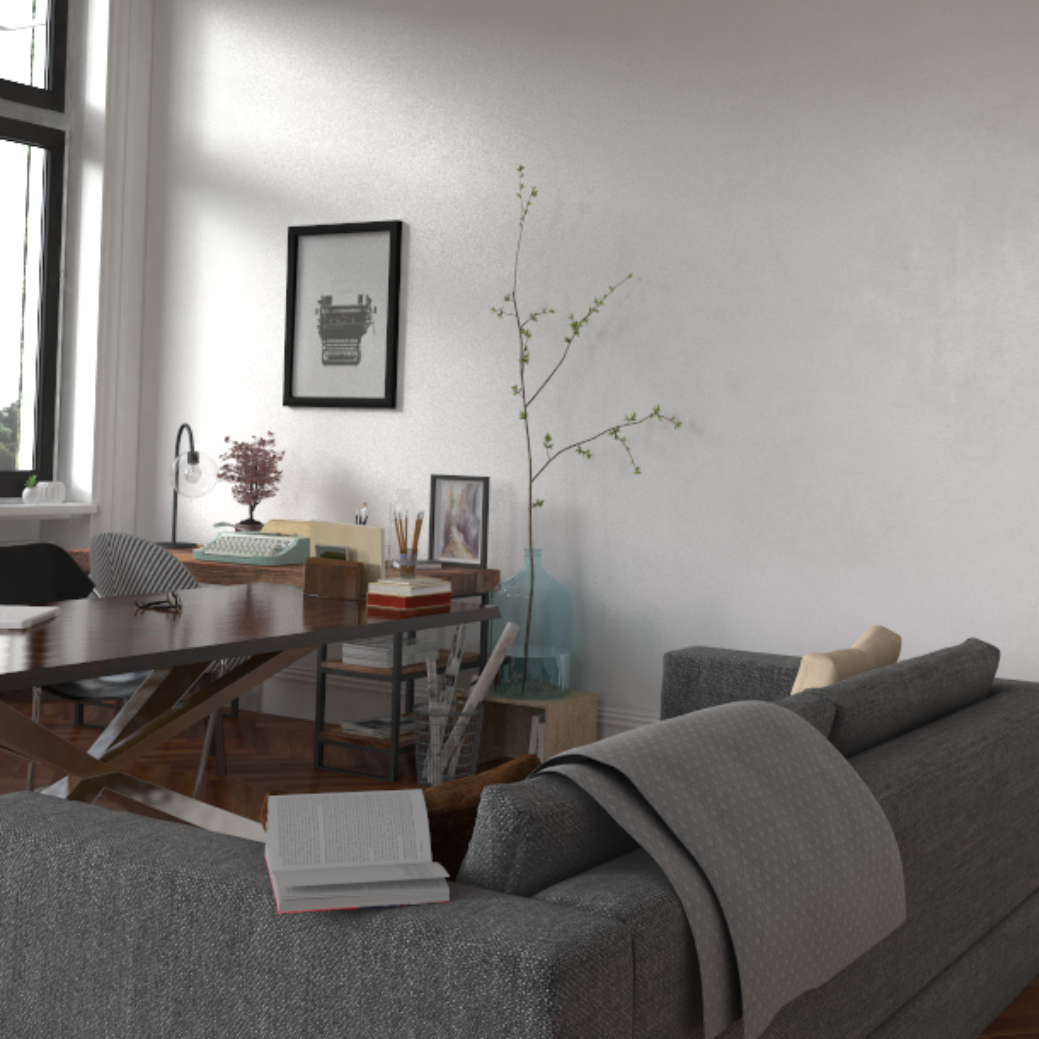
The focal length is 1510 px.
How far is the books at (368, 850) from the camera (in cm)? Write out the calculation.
Edge pixels: (264, 855), (430, 844)
Real size ≈ 23.5 cm
Size in the image = sqrt((430 - 264)^2 + (855 - 844)^2) = 166 px
Distance = focal length * real size / size in the image = 1510 * 23.5 / 166 = 213.8 cm
